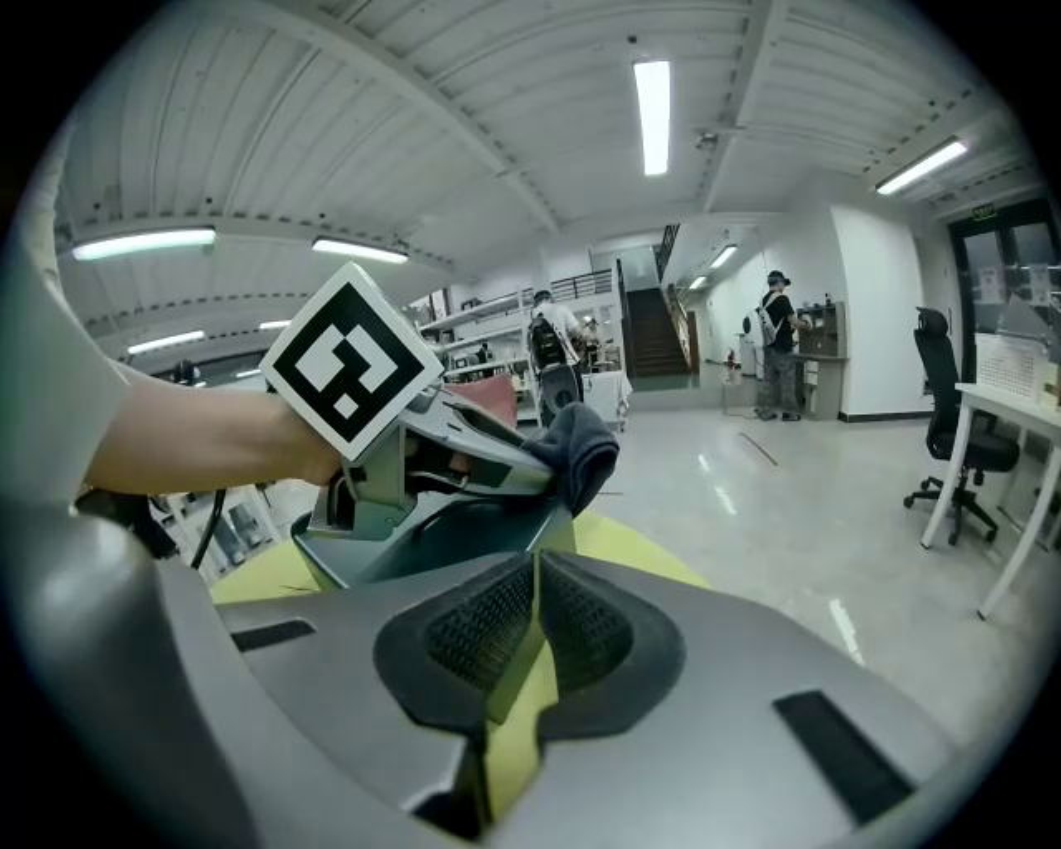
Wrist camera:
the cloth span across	5.8 cm
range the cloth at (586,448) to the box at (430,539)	13.9 cm
